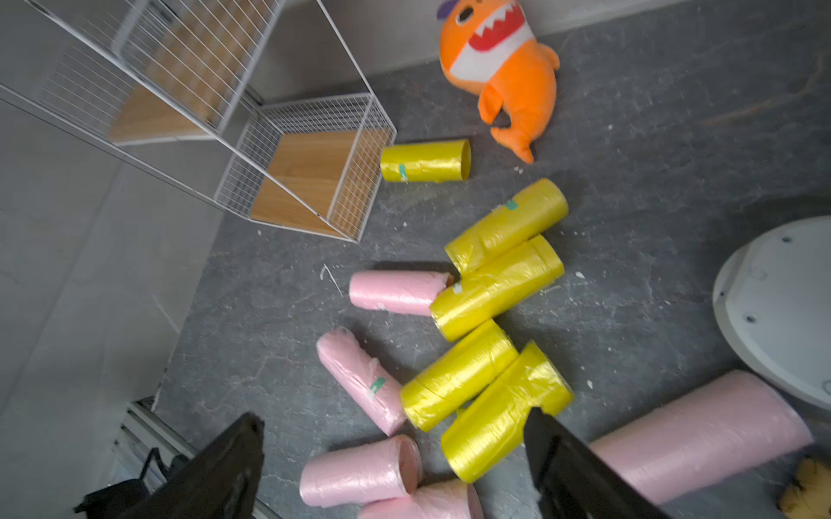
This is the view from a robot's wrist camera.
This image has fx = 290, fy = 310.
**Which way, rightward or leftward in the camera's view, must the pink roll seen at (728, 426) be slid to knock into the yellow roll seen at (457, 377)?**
leftward

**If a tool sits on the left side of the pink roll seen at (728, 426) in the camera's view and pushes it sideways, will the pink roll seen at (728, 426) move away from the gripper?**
yes

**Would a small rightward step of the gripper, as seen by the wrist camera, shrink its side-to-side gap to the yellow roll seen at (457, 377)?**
yes

